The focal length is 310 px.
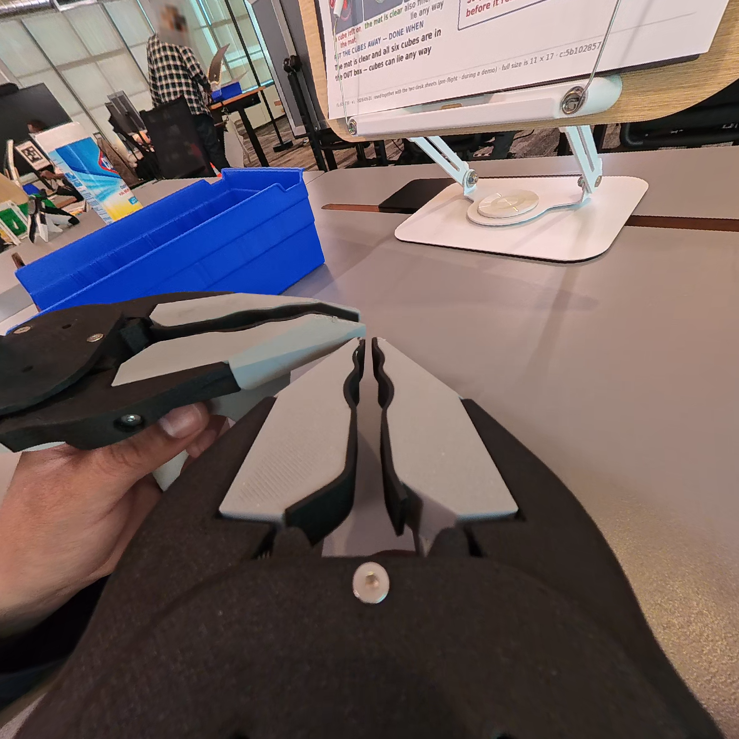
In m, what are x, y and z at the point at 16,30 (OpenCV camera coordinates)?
(-5.257, -5.051, 4.621)

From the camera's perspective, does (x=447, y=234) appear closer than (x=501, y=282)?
No

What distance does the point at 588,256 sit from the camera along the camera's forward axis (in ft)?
0.855

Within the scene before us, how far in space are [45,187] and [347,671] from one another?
4.713m

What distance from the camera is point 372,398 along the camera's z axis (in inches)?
8.81

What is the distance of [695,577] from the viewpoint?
12.1cm

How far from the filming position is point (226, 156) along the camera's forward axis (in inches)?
166.39

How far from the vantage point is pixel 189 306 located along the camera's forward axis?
0.154m

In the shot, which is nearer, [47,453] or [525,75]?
[47,453]

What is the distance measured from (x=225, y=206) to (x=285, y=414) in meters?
0.481

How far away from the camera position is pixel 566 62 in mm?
173

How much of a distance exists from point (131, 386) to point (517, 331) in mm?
231

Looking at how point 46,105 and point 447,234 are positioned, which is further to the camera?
point 46,105

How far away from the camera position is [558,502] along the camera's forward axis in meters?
0.066

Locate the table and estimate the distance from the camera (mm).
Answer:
(520, 340), 224 mm

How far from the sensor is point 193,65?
2901 millimetres

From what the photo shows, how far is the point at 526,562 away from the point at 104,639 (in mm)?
69

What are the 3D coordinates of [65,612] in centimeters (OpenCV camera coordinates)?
(-16.5, 13.2, 16.8)
